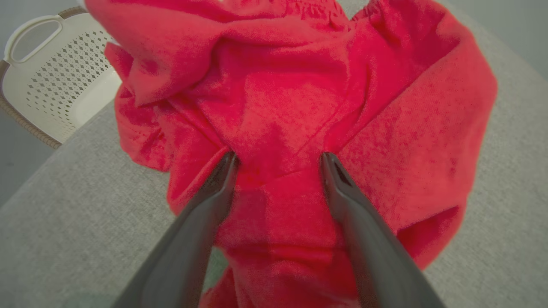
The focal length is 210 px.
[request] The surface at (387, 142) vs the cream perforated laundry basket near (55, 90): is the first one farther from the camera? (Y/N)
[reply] N.
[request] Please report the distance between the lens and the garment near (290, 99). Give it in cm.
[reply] 11.3 cm.
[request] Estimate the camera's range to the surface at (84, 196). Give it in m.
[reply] 0.103 m.
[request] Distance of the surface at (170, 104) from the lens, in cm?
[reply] 11.2 cm.
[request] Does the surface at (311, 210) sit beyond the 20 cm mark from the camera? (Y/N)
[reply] N.
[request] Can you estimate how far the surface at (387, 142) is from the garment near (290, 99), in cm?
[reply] 5.4 cm.
